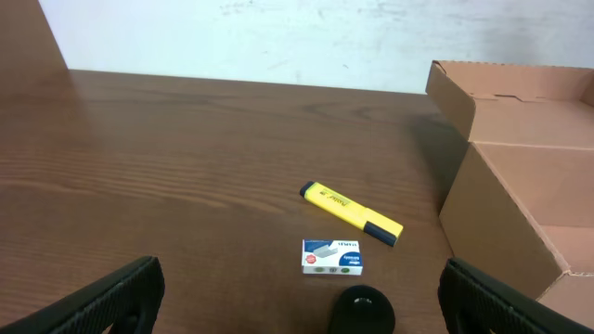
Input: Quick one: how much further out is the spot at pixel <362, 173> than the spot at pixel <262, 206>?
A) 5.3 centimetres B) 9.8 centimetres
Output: A
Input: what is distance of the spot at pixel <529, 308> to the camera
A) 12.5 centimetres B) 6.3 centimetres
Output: B
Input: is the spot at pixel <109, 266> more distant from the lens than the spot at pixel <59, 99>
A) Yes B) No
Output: B
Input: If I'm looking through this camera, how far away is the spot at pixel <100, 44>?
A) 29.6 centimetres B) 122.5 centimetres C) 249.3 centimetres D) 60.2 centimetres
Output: D
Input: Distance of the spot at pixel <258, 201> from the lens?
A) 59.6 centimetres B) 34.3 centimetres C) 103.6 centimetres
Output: B
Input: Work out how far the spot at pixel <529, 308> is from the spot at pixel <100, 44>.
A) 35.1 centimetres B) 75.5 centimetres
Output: B
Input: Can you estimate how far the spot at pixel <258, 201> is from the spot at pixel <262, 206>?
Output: 0.9 centimetres
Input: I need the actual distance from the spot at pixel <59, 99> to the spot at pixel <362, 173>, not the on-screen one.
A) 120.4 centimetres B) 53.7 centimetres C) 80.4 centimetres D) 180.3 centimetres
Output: B
